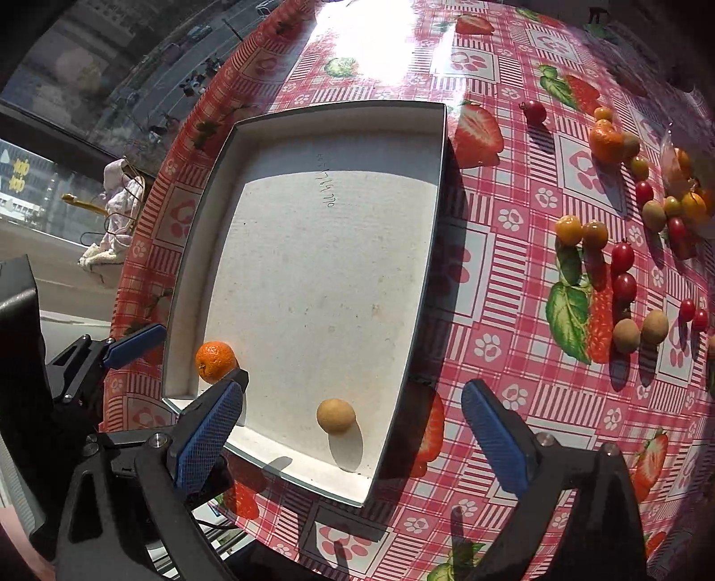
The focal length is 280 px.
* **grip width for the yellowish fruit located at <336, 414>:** 0.025 m
